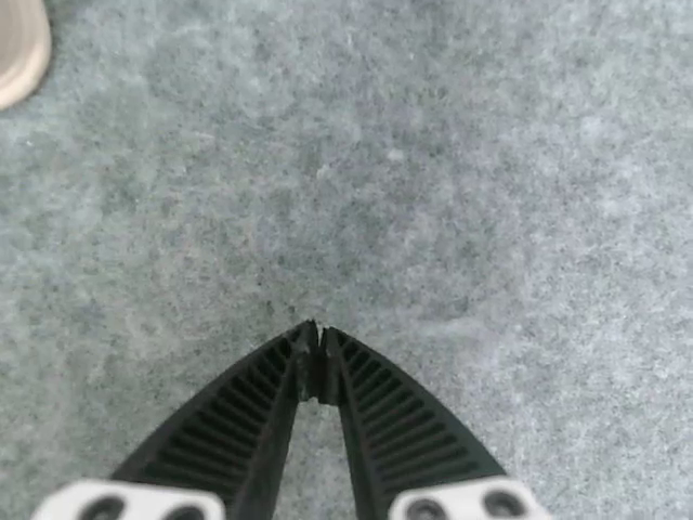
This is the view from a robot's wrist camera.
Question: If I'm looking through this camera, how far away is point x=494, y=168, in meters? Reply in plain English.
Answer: Looks like 0.142m.

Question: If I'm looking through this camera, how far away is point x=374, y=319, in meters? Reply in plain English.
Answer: Looks like 0.137m.

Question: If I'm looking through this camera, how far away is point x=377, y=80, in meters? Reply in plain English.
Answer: Looks like 0.134m.

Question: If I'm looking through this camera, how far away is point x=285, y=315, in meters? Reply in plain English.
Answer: Looks like 0.132m.

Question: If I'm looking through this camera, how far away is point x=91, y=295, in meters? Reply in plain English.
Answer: Looks like 0.122m.

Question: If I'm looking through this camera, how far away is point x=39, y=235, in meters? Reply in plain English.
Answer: Looks like 0.119m.

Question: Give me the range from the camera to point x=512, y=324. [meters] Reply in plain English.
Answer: Somewhere near 0.145m.

